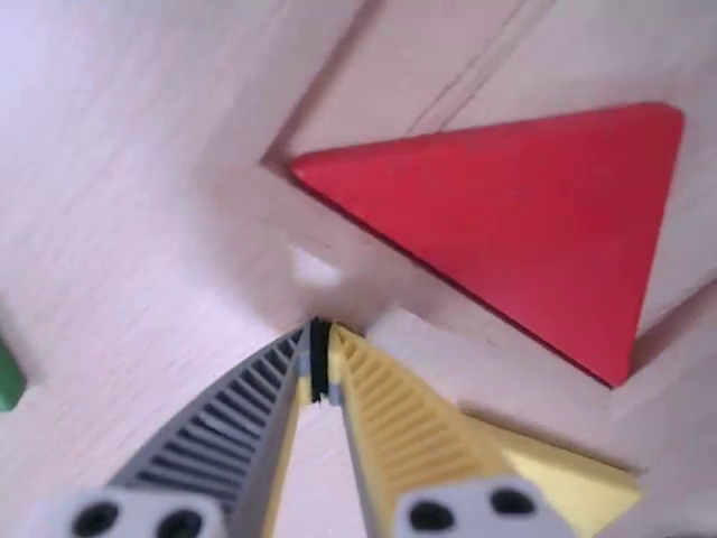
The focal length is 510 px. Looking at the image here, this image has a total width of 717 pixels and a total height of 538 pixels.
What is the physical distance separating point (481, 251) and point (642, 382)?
0.066 metres

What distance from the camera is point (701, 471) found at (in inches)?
6.33

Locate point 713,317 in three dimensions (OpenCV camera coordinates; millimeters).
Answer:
(89, 13, 124)

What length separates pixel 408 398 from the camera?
98 mm

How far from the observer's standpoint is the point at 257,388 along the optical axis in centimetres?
10.2

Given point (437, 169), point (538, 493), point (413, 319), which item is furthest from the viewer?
point (413, 319)

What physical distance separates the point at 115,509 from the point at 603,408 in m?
0.123

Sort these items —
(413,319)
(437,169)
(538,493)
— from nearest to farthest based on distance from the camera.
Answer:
(538,493), (437,169), (413,319)

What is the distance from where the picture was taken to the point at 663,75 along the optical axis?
0.092 metres

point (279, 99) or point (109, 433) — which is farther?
point (109, 433)

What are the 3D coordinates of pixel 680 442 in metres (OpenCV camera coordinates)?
(0.099, 0.053, 0.151)

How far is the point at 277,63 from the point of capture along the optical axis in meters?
0.086

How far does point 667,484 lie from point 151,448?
0.162 meters

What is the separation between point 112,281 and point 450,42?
8.1 cm

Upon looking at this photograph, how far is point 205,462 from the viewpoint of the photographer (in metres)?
0.083

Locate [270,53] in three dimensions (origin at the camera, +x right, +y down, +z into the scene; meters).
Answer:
(-0.013, -0.035, 0.086)

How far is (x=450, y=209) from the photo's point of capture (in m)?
0.101

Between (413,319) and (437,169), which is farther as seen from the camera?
(413,319)

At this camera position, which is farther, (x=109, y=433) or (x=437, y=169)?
(x=109, y=433)

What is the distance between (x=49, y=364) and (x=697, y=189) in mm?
146

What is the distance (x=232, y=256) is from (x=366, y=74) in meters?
0.045

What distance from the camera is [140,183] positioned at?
96 mm

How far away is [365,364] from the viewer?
10.8 cm
